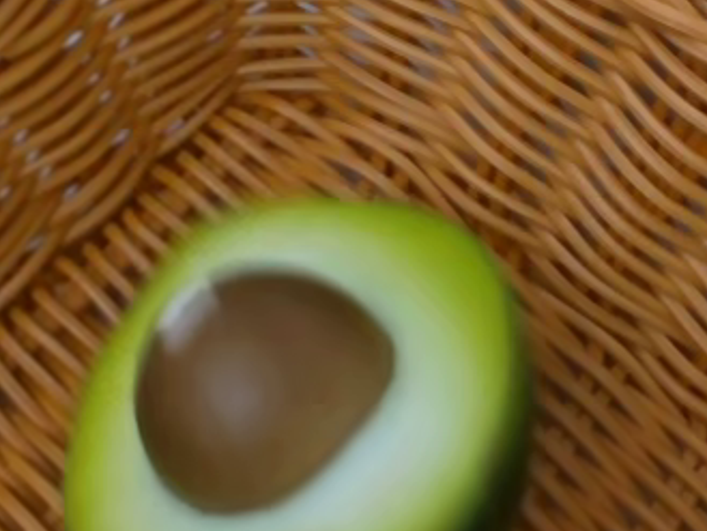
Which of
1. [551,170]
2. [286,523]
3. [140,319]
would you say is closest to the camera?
[286,523]

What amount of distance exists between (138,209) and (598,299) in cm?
8.0

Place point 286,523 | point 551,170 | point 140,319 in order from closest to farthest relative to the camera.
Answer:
point 286,523 → point 140,319 → point 551,170

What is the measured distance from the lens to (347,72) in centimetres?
22.1

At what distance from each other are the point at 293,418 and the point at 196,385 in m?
0.01

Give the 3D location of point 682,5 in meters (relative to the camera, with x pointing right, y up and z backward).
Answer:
(0.045, 0.036, -0.175)

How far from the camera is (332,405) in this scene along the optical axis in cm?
16.0

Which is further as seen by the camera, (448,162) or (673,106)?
(448,162)

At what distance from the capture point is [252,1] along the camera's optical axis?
0.695 feet

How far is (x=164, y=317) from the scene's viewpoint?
172 millimetres

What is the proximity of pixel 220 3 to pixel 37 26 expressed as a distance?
0.03 metres

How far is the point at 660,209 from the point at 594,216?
12 millimetres

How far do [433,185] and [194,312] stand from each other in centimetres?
6.7

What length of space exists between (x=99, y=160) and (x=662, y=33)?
92 millimetres

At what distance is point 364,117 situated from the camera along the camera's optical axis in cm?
22.7

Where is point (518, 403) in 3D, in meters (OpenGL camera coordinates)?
(0.022, -0.018, -0.168)

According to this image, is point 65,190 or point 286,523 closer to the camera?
point 286,523

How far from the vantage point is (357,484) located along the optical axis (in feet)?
0.52

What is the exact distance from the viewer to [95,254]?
0.22m

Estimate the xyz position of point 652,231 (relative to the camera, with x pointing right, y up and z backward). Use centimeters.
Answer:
(4.7, 0.5, -20.3)

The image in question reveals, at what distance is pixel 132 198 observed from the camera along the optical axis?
223mm

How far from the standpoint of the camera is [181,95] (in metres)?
0.22
